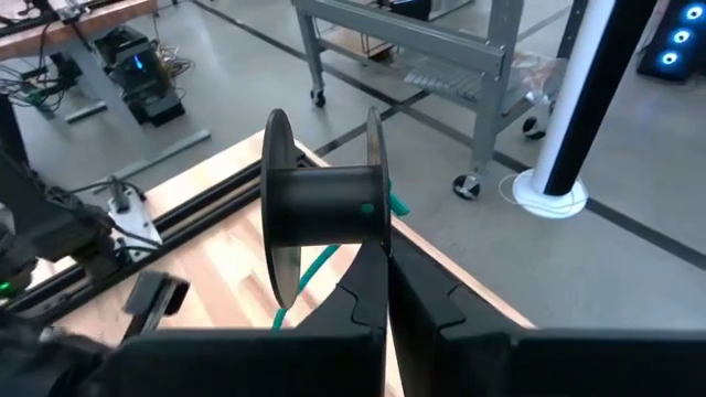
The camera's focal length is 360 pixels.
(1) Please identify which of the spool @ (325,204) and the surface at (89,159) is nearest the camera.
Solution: The spool @ (325,204)
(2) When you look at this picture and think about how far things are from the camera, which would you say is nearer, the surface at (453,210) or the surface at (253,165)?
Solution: The surface at (253,165)
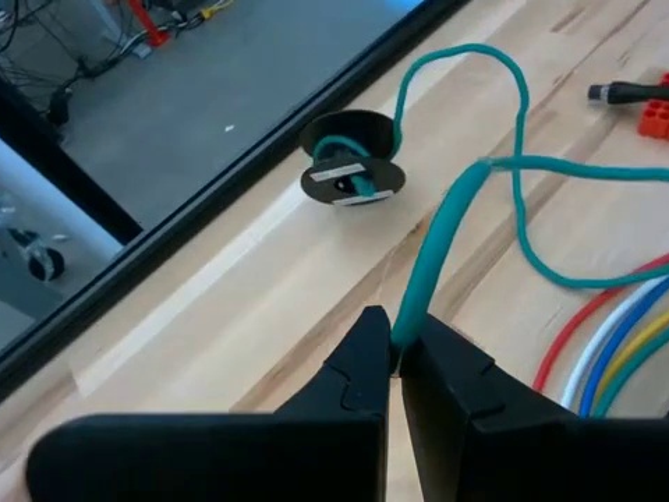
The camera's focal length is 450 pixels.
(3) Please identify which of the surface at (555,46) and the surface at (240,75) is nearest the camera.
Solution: The surface at (555,46)
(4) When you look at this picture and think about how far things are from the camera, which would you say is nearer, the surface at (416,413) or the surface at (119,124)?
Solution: The surface at (416,413)
